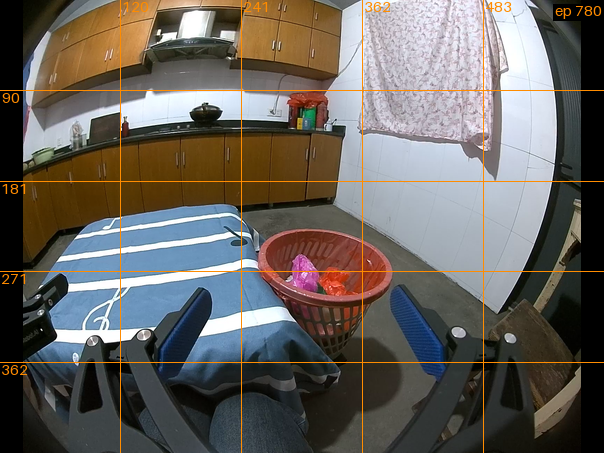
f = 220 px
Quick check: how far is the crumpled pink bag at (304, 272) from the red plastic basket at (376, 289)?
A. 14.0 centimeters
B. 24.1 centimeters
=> A
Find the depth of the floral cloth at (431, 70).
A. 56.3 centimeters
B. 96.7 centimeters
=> B
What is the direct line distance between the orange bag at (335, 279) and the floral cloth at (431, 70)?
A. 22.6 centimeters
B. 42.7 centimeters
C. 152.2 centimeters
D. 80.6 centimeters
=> C
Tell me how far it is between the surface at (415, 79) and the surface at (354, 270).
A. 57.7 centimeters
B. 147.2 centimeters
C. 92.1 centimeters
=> B
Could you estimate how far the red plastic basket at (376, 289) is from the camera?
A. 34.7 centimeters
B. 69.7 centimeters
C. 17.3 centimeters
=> A
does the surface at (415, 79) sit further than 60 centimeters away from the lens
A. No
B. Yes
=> B
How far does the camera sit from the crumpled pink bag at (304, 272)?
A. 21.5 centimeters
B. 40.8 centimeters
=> B
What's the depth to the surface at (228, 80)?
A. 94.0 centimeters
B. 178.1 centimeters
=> B
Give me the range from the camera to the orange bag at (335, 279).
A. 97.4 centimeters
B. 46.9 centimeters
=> B
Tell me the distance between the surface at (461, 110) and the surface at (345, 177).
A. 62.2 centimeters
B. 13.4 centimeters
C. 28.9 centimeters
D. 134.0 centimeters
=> D
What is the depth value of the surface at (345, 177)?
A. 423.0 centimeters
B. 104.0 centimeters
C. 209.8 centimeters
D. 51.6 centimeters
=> C
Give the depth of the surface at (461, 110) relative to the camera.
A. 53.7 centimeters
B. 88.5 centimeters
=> B
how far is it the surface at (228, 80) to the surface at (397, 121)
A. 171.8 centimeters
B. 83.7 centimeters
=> A
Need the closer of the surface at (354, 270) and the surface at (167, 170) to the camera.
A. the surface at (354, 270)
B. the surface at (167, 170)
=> A
